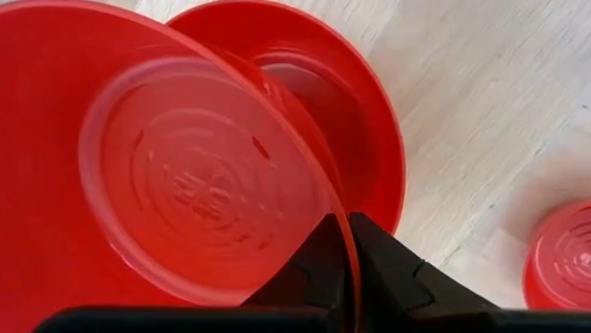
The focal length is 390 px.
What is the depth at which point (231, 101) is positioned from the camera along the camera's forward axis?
11.9cm

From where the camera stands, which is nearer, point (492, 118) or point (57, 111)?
point (57, 111)

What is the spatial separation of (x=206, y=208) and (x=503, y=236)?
25.8cm

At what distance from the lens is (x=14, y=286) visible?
130mm

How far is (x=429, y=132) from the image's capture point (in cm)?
16.4

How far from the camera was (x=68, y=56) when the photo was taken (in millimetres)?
112

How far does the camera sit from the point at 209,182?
133 millimetres

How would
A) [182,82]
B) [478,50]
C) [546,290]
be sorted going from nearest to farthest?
1. [182,82]
2. [478,50]
3. [546,290]

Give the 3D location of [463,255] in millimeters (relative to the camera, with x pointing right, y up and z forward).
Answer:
(138, -73, 311)

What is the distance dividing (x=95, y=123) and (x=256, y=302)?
0.10 m

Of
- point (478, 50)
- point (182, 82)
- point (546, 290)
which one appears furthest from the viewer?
point (546, 290)

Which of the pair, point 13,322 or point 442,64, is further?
point 442,64

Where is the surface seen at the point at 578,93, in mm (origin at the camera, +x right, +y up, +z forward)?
(109, 28, 142)

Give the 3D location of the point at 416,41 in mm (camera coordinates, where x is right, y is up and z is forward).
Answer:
(51, 53, 160)

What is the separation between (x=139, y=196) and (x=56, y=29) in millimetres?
62

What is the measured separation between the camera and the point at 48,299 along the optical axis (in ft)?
0.44

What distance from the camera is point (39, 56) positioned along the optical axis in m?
0.11

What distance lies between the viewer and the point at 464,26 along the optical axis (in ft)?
0.51

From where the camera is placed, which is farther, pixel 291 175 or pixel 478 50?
pixel 478 50

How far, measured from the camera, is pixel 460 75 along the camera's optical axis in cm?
15.6

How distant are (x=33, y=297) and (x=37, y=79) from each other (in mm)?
73

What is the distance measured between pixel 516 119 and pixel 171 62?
132mm

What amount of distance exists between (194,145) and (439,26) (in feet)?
0.36
